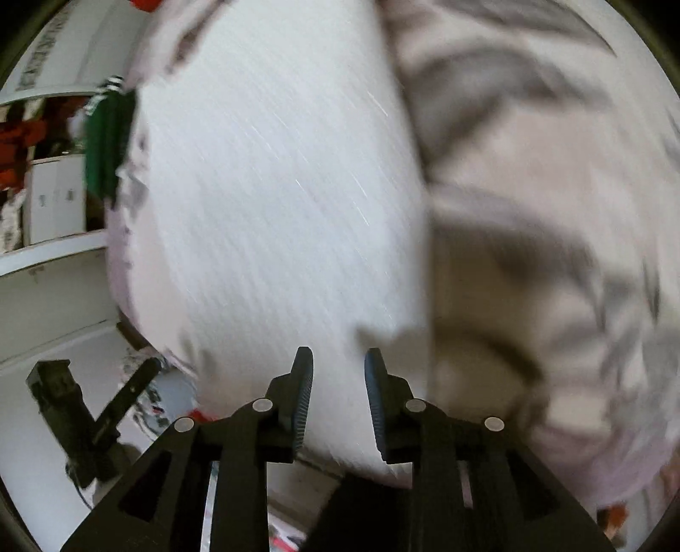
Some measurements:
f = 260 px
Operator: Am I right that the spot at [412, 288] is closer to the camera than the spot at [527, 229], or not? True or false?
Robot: False
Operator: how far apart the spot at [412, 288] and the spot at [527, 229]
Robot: About 106 millimetres
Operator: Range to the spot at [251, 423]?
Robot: About 74 millimetres
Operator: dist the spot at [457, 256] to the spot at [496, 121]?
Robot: About 119 millimetres
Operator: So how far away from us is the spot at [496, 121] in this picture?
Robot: About 149 millimetres
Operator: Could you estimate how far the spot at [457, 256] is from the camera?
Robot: About 193 millimetres
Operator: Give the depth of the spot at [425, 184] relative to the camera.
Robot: About 190 millimetres
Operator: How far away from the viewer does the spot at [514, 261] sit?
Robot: About 171 millimetres
